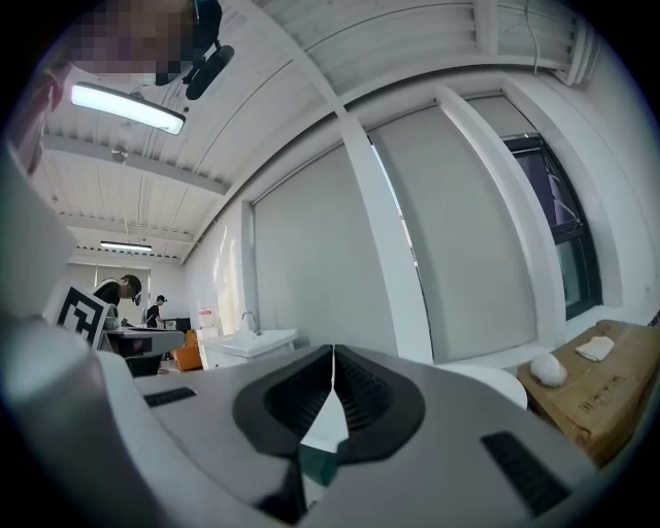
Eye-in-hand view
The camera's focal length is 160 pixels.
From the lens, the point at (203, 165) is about 1.418 m away.
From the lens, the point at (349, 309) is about 1.189 m away.
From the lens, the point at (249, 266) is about 1.782 m away.
